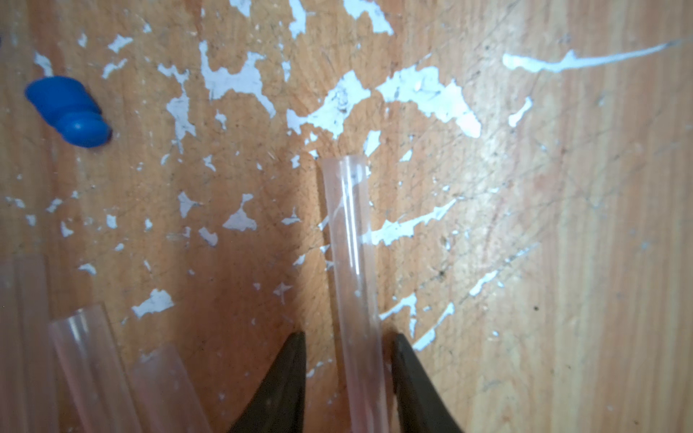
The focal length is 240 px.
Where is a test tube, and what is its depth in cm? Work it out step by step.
Location: (345, 178)
Endpoints: (336, 297), (376, 293)
Apparent span = sqrt((376 - 336)^2 + (297 - 293)^2) = 40 px
Real span ≈ 1.6 cm
Depth = focal length * real span / apparent span = 240 * 1.6 / 40 = 9.6 cm
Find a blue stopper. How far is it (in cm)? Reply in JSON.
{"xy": [83, 128], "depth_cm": 8.9}
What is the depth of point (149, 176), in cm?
9.9
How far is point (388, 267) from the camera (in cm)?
9.3
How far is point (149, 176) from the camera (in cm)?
9.9
